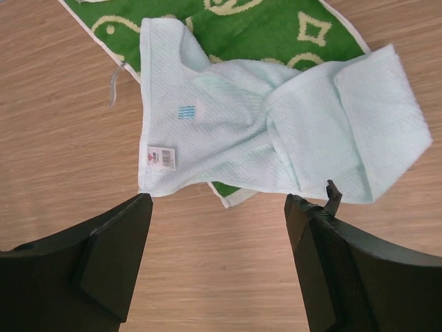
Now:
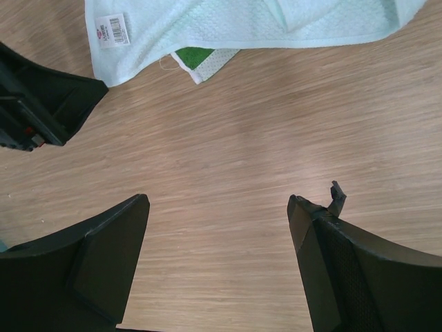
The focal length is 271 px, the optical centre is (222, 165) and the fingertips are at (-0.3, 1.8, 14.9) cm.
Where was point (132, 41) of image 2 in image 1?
[178, 168]
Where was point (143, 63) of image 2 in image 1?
[183, 184]
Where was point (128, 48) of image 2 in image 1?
[172, 172]
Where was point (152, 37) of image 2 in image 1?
[195, 169]
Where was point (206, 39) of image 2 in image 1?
[238, 180]
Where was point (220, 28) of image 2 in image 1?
[249, 175]
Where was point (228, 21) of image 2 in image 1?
[256, 172]
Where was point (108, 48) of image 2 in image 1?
[156, 168]
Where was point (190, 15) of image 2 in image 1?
[228, 161]
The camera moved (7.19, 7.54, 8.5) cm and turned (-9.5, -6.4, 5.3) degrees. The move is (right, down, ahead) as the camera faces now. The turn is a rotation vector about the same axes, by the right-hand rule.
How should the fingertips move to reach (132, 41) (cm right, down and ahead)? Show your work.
In image 1: (178, 168)
Lens distortion: small
Corrected for the turn = (178, 168) rotated by (9.5, 6.4, -5.3) degrees = (207, 126)
Parallax in y = 126 - 41 = 85 px
Pixels from centre = 126 - 165 = -39 px
Depth = (focal length * move down - pixels from centre * move ahead) / parallax = (271 * 7.54 - (-39) * 8.5) / 85 = (2043.34 - (-331.5)) / 85 = 2374.84 / 85 = 27.9 cm
Right of the camera = (x - centre x) * depth / focal length = (132 - 222) * 27.9 / 271 = -9.3 cm
Down from the camera = (y - centre y) * depth / focal length = (41 - 165) * 27.9 / 271 = -12.8 cm
Offset = (right, down, depth) - fingertips = (-9.3, -12.8, 27.9) - (-0.3, 1.8, 14.9) = (-9.0, -14.6, 13.0) cm
If I closed now, would that point be between the fingertips? no
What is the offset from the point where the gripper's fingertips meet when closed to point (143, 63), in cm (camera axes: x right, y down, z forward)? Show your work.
In image 1: (183, 184)
Lens distortion: small
Corrected for the turn = (183, 184) rotated by (9.5, 6.4, -5.3) degrees = (213, 141)
Parallax in y = 141 - 63 = 78 px
Pixels from centre = 141 - 165 = -24 px
Depth = (focal length * move down - pixels from centre * move ahead) / parallax = (271 * 7.54 - (-24) * 8.5) / 78 = (2043.34 - (-204)) / 78 = 2247.34 / 78 = 28.8 cm
Right of the camera = (x - centre x) * depth / focal length = (143 - 222) * 28.8 / 271 = -8.4 cm
Down from the camera = (y - centre y) * depth / focal length = (63 - 165) * 28.8 / 271 = -10.8 cm
Offset = (right, down, depth) - fingertips = (-8.4, -10.8, 28.8) - (-0.3, 1.8, 14.9) = (-8.1, -12.6, 13.9) cm
If I closed now, would that point be between the fingertips? no
